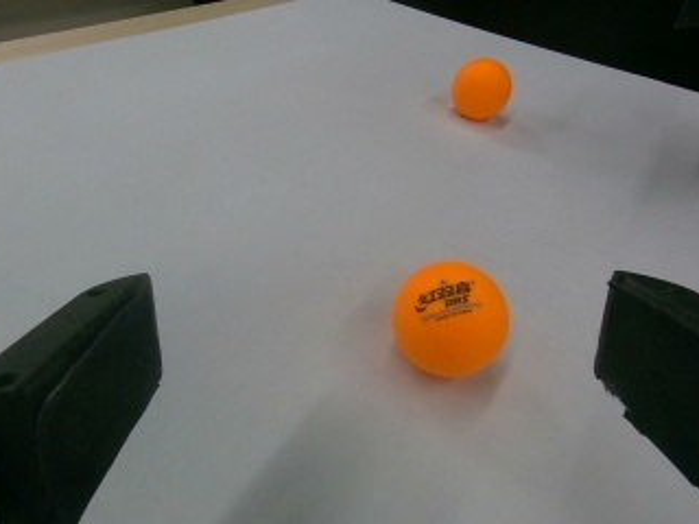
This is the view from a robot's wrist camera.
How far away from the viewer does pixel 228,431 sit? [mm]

About 151 mm.

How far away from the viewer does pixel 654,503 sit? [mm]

About 152 mm.

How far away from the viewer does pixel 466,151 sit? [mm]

About 302 mm.

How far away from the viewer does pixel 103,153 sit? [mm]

About 255 mm.

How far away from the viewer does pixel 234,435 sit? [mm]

About 150 mm.

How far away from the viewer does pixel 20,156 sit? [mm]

About 245 mm.

